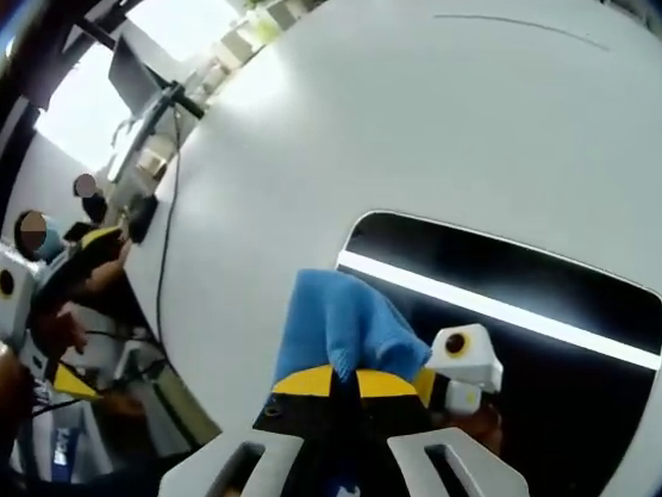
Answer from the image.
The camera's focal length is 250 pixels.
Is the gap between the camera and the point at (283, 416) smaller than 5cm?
no

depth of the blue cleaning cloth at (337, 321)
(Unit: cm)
I'd say 11.4cm.

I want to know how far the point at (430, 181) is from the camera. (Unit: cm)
15.4cm.

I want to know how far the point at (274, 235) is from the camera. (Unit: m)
Close to 0.201m.

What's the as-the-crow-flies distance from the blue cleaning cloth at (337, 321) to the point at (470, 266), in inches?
approx 3.0in

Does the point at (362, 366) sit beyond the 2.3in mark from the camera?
yes

